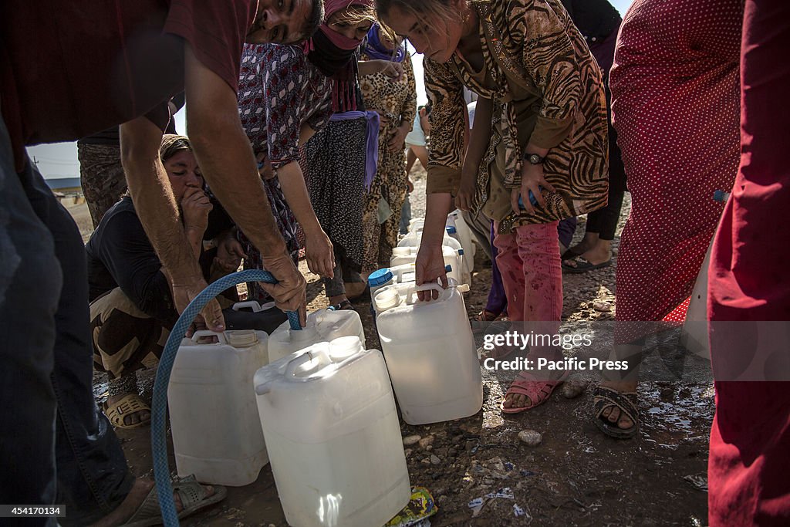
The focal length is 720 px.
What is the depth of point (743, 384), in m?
1.216
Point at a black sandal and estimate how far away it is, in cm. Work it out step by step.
Location: (624, 407)
Opposite edges: (598, 386), (632, 437)
Size in the image = √((632 − 598)² + (437 − 386)²) = 61 px
True size ≈ 15.8 cm
Depth = focal length × true size / size in the image = 720 × 15.8 / 61 = 186.5 cm
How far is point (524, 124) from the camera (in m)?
2.070
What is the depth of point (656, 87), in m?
1.749
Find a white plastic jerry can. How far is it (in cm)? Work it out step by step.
Location: (218, 407)
Opposite edges: (217, 483), (220, 332)
Size in the image = √((220 − 217)² + (483 − 332)²) = 151 px
True size ≈ 39.1 cm
Depth = focal length × true size / size in the image = 720 × 39.1 / 151 = 186.4 cm
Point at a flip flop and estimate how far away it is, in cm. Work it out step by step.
Location: (531, 390)
Opposite edges: (502, 402), (567, 375)
Size in the image = √((567 − 502)² + (402 − 375)²) = 70 px
True size ≈ 19.9 cm
Depth = focal length × true size / size in the image = 720 × 19.9 / 70 = 204.7 cm
